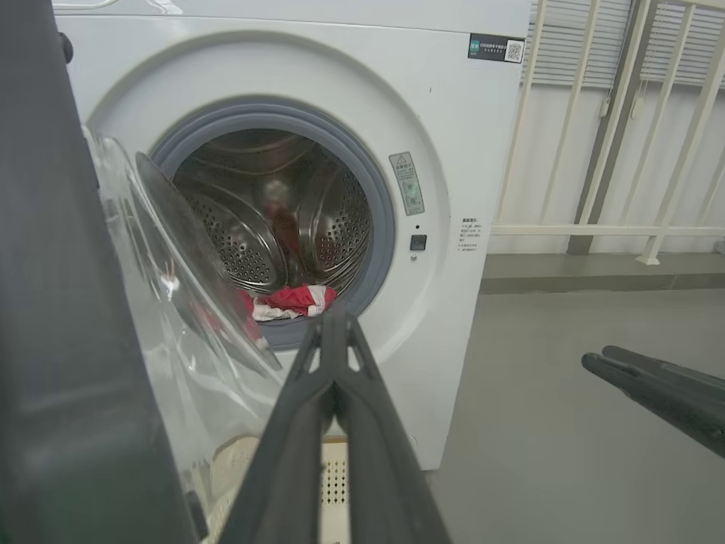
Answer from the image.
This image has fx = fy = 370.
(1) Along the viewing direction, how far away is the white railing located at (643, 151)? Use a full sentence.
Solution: The camera depth at the white railing located at (643, 151) is 1524 millimeters.
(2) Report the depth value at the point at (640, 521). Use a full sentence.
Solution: The point at (640, 521) is at a depth of 650 millimeters.
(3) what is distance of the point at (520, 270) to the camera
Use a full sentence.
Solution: From the viewpoint of this photo, the point at (520, 270) is 1567 millimeters away.
